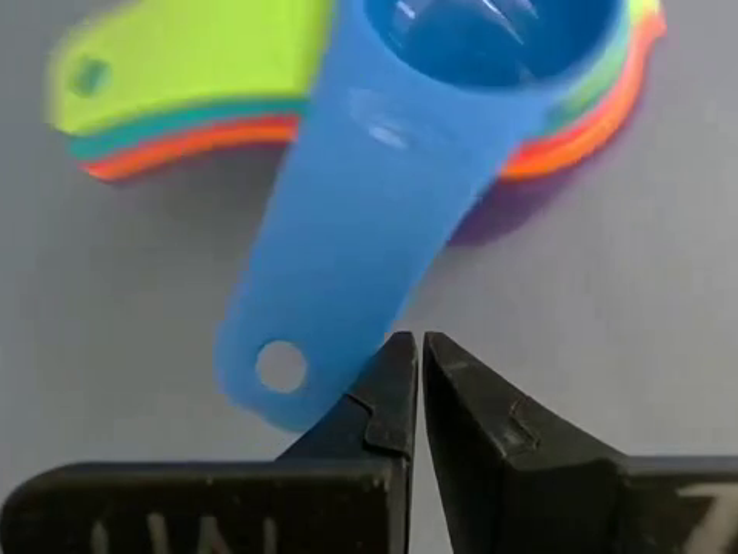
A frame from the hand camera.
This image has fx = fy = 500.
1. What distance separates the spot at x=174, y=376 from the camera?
Maybe 156mm.
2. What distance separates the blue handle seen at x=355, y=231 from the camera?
Maybe 109mm.
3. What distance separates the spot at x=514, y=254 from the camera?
Maybe 163mm.
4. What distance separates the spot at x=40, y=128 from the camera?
Maybe 175mm.
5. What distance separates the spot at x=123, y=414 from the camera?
Maybe 153mm.
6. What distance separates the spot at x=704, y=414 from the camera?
Maybe 150mm.
